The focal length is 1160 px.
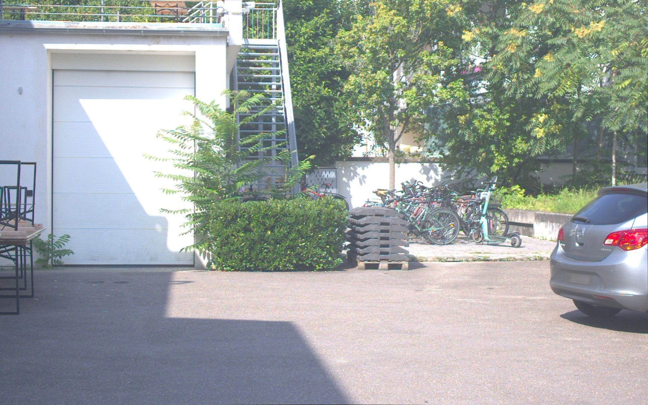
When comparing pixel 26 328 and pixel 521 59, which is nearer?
pixel 26 328

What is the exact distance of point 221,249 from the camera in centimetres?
1943

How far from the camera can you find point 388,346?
33.0 ft

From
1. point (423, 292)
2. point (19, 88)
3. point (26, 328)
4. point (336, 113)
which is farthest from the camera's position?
point (336, 113)

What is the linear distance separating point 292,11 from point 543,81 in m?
7.56

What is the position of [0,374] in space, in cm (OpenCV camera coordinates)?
(-233, 127, 838)

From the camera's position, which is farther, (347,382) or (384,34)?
(384,34)

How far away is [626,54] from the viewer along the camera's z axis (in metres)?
24.3

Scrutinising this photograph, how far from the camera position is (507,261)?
2003cm

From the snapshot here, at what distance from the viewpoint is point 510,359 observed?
31.0 ft

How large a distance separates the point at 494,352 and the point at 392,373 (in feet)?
5.19

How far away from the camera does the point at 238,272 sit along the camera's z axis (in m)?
17.6

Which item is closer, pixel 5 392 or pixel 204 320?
pixel 5 392

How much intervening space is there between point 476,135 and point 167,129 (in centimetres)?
953

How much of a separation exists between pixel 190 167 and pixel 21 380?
11629mm

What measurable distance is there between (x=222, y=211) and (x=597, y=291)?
792cm

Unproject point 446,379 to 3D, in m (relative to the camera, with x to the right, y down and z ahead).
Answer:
(0.92, 1.33, 8.55)

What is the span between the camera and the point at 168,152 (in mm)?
20078

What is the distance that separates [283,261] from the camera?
17.6m

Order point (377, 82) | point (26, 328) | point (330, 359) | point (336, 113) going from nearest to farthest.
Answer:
1. point (330, 359)
2. point (26, 328)
3. point (377, 82)
4. point (336, 113)

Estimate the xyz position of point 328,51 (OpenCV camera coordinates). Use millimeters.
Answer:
(186, -3882, 30660)

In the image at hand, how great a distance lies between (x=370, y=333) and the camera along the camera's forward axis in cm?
1082

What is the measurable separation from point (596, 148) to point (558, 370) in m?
24.1
